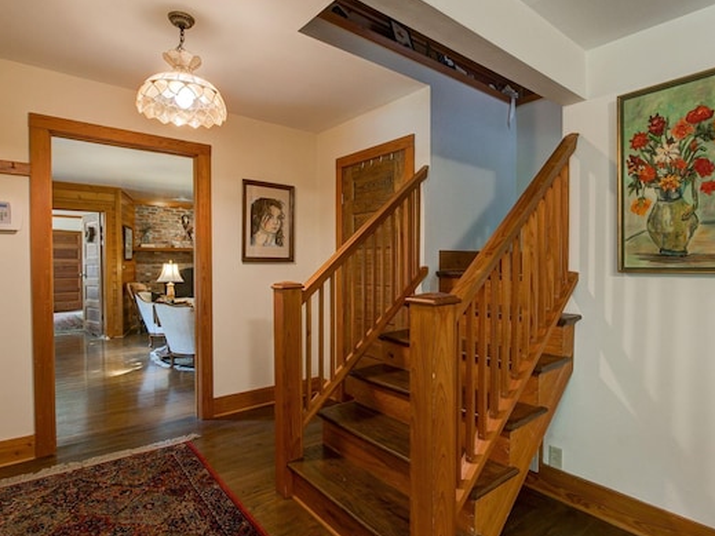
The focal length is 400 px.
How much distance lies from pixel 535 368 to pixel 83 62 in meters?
3.15

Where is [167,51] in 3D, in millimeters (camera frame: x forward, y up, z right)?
(2304, 1214, -1061)

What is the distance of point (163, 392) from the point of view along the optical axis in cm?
397

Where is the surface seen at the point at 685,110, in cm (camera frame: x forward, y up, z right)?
(176, 71, 148)

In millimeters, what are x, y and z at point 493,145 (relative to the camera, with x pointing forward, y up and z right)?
(3310, 1024, 1142)

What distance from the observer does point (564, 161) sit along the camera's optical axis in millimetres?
2042

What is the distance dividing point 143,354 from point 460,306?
5492 mm

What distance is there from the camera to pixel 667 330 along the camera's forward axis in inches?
72.6

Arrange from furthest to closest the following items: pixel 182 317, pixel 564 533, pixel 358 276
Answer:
pixel 182 317 > pixel 358 276 > pixel 564 533

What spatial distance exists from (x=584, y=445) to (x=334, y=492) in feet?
4.38

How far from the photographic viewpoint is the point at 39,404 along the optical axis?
264 cm

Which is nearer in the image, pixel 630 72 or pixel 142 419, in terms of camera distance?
pixel 630 72

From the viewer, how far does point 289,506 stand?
211cm

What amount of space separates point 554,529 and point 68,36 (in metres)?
3.57

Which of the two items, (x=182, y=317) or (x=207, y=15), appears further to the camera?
(x=182, y=317)

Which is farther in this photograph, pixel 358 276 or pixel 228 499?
pixel 358 276

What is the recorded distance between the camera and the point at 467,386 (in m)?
1.47

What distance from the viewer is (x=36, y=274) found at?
2.63 m

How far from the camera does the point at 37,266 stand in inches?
103

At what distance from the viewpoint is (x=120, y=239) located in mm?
7011

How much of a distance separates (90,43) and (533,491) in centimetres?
355

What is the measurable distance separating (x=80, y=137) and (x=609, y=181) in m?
3.29

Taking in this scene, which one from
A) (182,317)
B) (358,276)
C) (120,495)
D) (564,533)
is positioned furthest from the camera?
(182,317)
